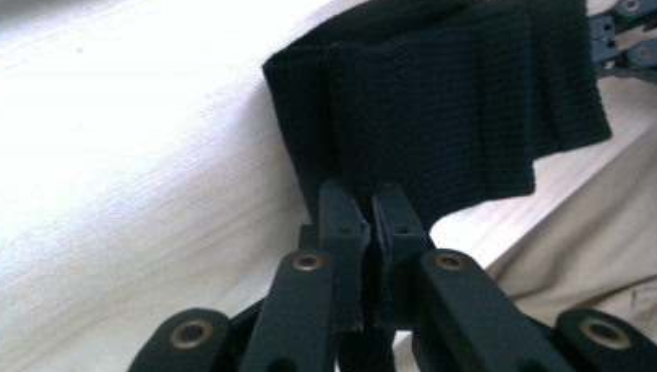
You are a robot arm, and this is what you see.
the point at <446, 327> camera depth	6.1 cm
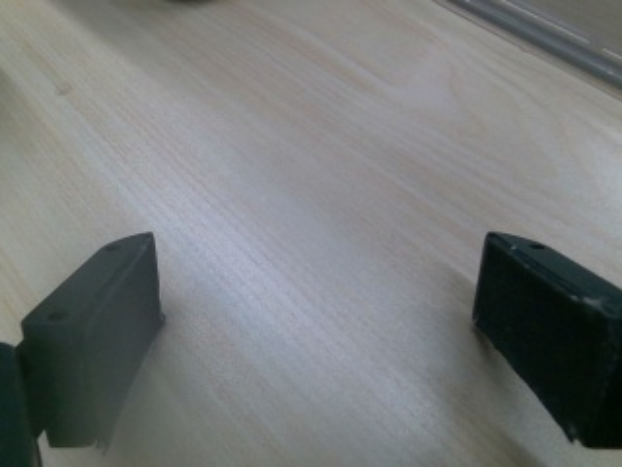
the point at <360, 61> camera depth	15.1 cm
